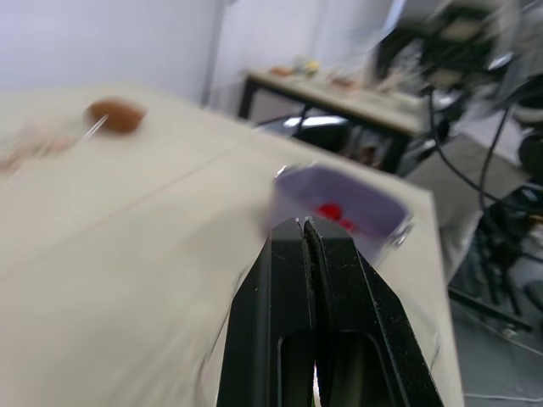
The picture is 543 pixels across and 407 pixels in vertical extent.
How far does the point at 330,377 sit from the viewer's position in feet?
0.199

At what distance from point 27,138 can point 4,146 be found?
0.117ft

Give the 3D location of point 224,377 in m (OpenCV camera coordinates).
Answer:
(-0.008, 0.030, 0.057)

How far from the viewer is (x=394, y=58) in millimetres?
283

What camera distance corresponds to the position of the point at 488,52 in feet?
0.839

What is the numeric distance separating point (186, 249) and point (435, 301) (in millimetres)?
292

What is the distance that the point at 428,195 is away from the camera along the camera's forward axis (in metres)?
0.710

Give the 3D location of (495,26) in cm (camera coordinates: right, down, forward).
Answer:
(16.9, -13.4, 25.2)

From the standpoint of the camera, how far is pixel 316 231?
0.078 m

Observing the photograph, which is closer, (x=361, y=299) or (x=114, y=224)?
(x=361, y=299)

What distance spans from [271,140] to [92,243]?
50.7 cm

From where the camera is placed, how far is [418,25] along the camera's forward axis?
265 mm

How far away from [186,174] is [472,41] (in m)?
0.381

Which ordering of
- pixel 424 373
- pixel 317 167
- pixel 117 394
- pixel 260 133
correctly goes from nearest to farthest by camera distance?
pixel 424 373
pixel 117 394
pixel 317 167
pixel 260 133

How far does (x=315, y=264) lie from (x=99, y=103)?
569 millimetres

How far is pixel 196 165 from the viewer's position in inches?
20.88

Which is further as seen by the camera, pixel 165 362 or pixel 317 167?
pixel 317 167

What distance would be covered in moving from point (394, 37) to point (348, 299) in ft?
0.918

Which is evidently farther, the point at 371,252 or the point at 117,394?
the point at 371,252

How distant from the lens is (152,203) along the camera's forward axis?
0.411 metres

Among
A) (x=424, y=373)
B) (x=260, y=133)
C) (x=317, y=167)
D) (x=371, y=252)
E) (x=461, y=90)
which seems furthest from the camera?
(x=260, y=133)

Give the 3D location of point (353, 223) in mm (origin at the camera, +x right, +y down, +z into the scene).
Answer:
(110, 29, 459)

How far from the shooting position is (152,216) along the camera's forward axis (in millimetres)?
389
